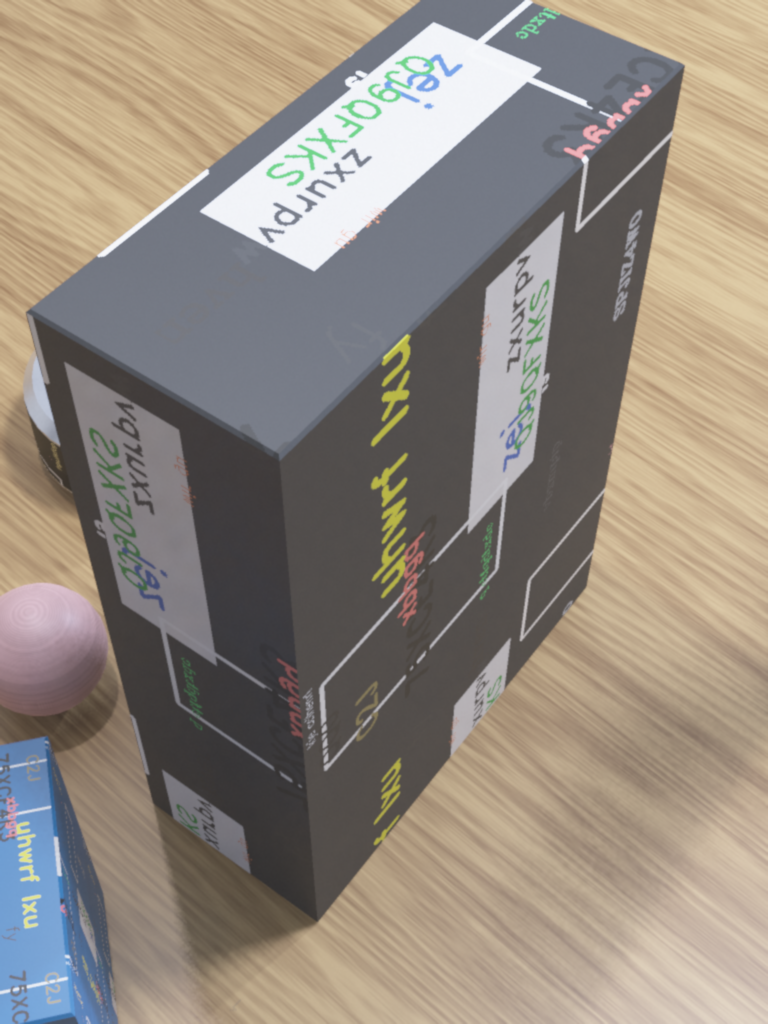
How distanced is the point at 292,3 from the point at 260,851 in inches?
18.51

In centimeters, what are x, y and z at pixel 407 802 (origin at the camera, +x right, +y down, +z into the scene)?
(0.7, 9.1, 46.3)

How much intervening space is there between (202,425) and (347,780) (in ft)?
0.49

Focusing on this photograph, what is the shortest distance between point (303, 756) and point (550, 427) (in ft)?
0.36

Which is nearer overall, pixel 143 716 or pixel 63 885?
pixel 63 885

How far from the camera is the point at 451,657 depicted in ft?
1.40

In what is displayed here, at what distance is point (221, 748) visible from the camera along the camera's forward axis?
1.303ft

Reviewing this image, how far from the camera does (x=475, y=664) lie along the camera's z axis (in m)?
0.45

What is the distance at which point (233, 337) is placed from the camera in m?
0.29

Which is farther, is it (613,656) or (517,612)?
(613,656)

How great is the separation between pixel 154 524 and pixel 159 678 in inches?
2.95

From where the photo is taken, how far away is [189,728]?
0.40 meters

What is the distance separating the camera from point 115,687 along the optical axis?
0.50m

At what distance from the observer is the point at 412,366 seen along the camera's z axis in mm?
305

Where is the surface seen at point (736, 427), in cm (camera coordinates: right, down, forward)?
(13.5, -3.2, 56.9)

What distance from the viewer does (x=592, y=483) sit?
0.46m

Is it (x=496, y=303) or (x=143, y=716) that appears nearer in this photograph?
(x=496, y=303)

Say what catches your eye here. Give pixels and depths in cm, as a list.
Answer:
- ball (49,649): 46.0 cm
